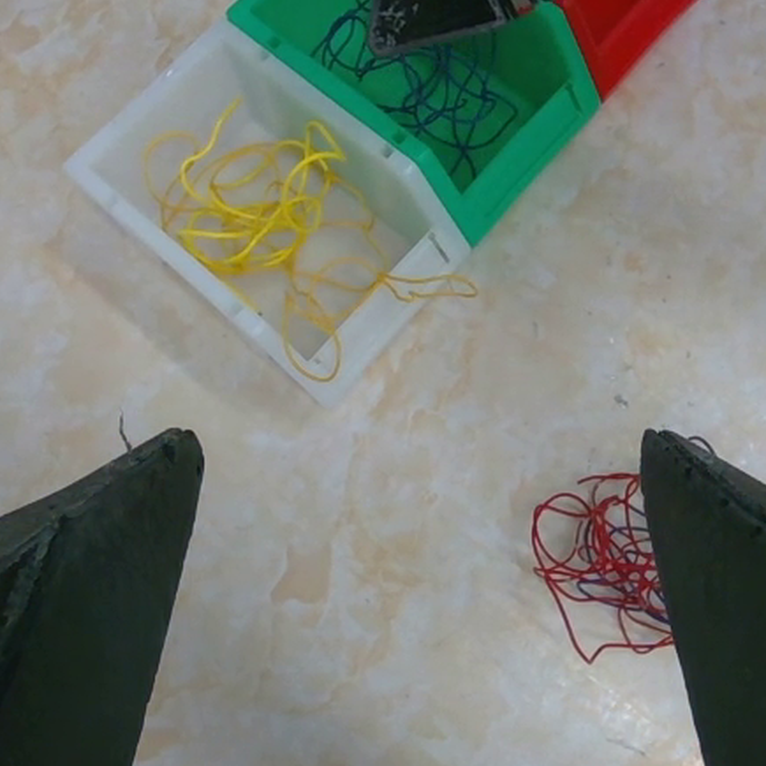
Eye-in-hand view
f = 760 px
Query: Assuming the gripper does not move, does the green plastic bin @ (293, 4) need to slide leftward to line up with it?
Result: No.
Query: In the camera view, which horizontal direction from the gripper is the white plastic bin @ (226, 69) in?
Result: Left.
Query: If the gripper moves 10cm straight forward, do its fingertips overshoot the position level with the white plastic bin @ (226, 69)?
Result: No.
